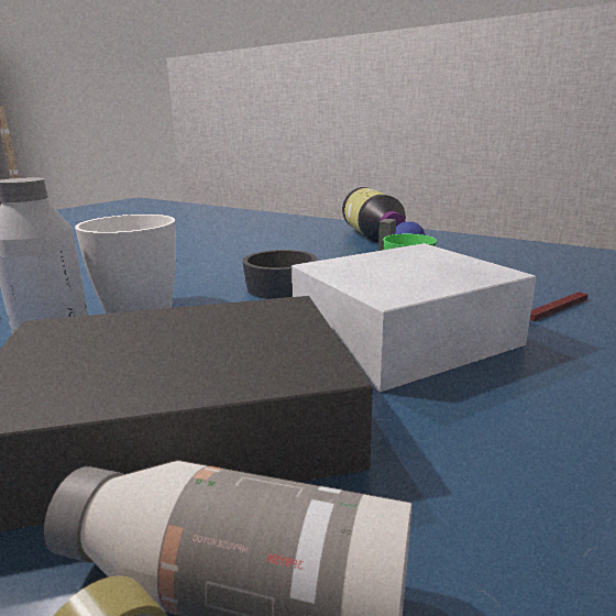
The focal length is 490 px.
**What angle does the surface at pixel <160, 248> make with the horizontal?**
Approximately 85 degrees.

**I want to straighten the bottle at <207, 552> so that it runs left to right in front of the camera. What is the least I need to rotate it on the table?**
Approximately 16 degrees.

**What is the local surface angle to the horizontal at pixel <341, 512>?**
Approximately 0 degrees.

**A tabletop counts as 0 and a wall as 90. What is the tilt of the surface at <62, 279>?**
Approximately 90 degrees.

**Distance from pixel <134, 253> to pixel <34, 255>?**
Approximately 0.07 m.

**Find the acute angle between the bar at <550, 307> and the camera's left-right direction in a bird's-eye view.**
Approximately 35 degrees.

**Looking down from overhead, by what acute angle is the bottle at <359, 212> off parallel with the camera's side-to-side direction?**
Approximately 78 degrees.

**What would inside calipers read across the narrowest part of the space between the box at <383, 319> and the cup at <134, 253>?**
Approximately 0.10 m.

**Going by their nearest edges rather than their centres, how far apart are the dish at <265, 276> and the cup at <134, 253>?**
Approximately 0.06 m.

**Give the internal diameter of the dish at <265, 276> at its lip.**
Approximately 0.06 m.

